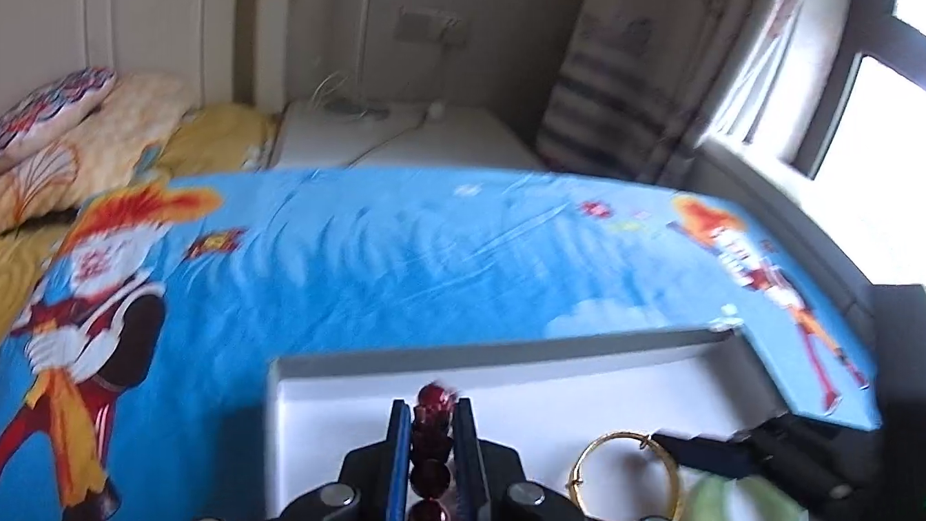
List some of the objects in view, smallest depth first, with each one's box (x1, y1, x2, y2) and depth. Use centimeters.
yellow pillow: [154, 103, 276, 177]; 70.9 cm
white nightstand: [271, 102, 545, 171]; 84.0 cm

